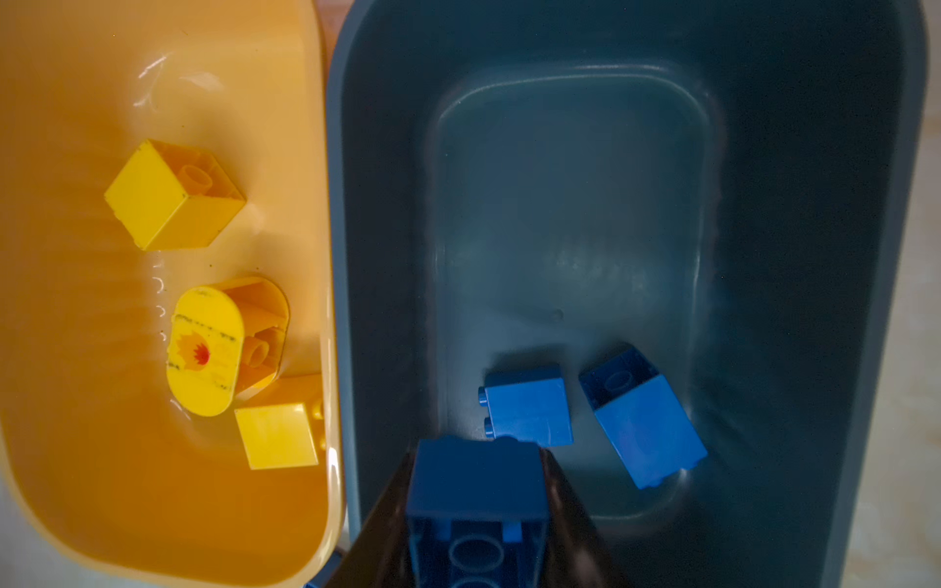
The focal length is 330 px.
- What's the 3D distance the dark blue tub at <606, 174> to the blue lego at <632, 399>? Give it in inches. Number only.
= 3.7
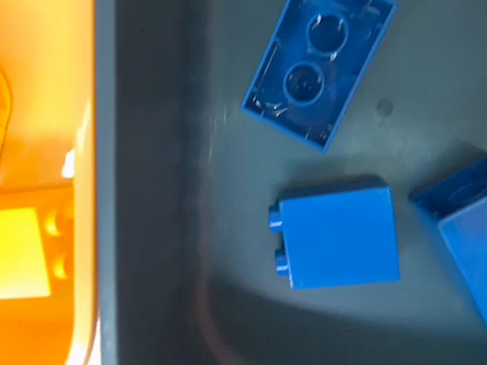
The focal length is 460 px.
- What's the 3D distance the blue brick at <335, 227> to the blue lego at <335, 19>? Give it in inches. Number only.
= 2.6
